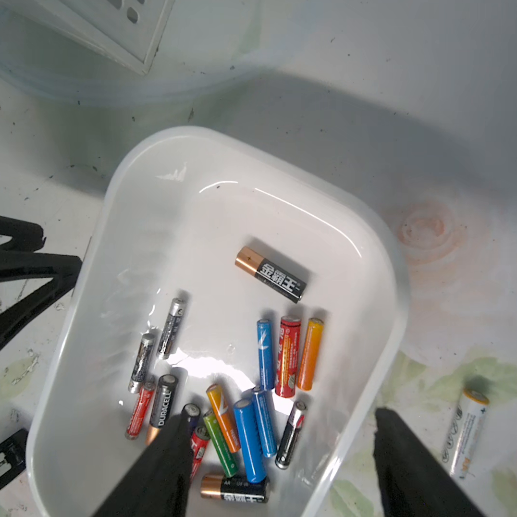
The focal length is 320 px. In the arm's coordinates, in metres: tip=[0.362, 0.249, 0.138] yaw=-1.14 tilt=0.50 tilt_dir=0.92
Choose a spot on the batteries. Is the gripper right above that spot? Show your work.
Batteries: at (249, 440)
Going straight down, the gripper lands at: (320, 313)
Error right in the image ≈ -0.047 m
Error up in the image ≈ -0.083 m
Image right, in the arm's axes = (cos(yaw), sin(yaw)) = (cos(-1.14), sin(-1.14)) = (0.418, -0.909)
Image up, in the arm's axes = (-sin(yaw), cos(yaw)) = (0.909, 0.418)
Move = error right × image right + error up × image up = -0.047 × (0.418, -0.909) + (-0.083) × (0.909, 0.418) = (-0.095, 0.008) m
Target = tip + move = (0.362, 0.249) + (-0.095, 0.008) = (0.267, 0.257) m
Length of the move = √((-0.095)² + 0.008²) = 0.095 m
Lined up (within 0.02 m)? 0.095 ≥ 0.02, so no
